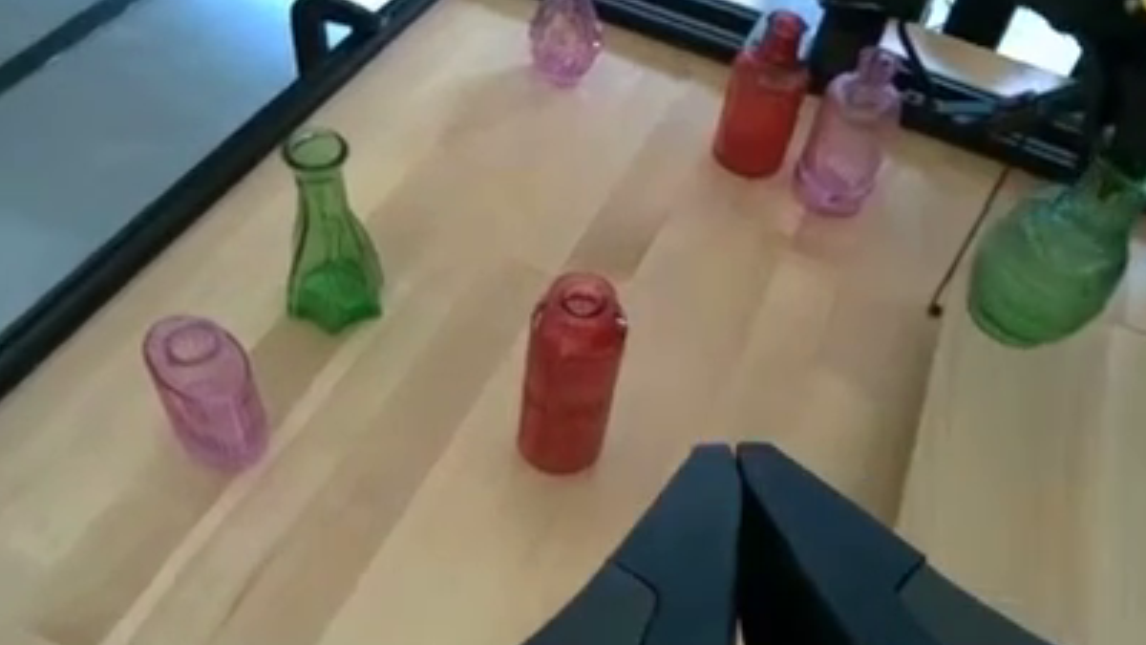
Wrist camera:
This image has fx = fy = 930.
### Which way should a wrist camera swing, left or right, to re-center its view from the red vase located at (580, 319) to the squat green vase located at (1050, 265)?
right

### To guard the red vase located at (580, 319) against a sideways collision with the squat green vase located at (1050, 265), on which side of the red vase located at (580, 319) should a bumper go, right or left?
right

